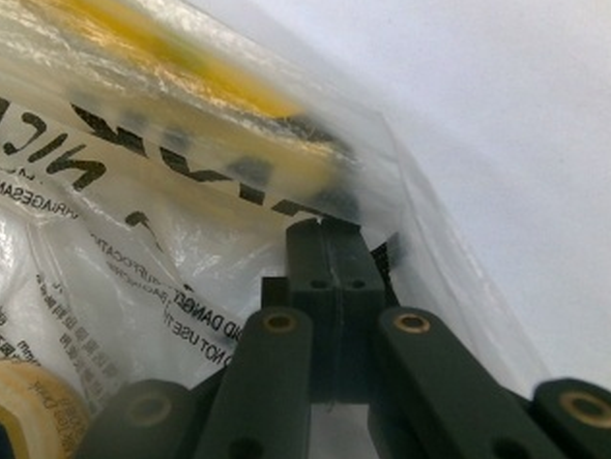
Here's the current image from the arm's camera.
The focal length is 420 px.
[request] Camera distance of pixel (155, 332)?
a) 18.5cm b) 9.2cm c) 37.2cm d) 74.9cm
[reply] b)
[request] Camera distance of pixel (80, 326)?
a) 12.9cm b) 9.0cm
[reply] b)
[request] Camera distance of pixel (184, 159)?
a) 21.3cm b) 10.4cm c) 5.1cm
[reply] b)
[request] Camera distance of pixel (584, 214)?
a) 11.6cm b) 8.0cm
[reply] a)
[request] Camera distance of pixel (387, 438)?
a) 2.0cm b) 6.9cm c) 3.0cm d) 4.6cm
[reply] b)
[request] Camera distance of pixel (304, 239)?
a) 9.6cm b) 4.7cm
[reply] a)
